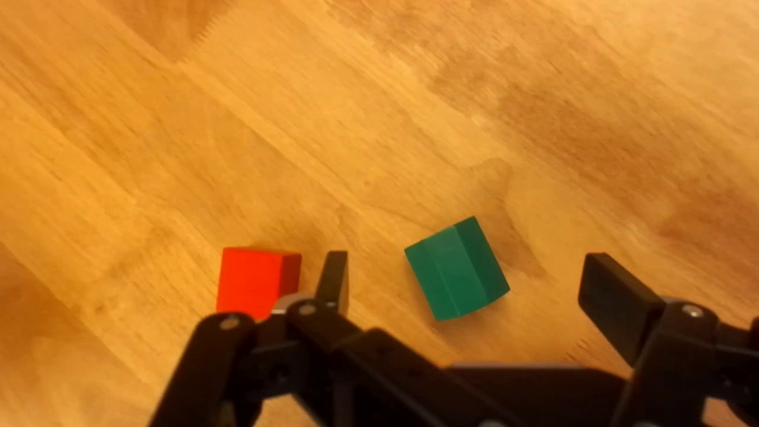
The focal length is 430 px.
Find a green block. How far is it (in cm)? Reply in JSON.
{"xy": [457, 269], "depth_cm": 19.3}
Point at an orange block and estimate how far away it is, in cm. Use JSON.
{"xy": [249, 281], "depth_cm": 21.7}
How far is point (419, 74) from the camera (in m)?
0.239
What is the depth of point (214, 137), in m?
0.255
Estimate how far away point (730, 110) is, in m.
0.215
